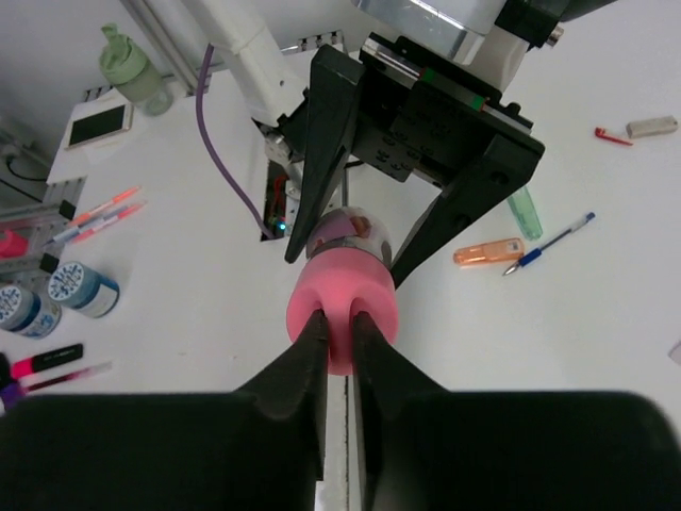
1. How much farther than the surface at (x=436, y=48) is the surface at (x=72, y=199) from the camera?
653 mm farther.
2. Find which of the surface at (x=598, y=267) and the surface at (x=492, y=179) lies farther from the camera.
That would be the surface at (x=598, y=267).
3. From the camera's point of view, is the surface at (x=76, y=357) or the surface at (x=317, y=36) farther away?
The surface at (x=317, y=36), by depth.
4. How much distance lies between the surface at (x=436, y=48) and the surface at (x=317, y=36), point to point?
It's about 787 mm.
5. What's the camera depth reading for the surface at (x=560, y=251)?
Close to 514 mm.
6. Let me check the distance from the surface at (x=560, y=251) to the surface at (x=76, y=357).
Around 693 mm.
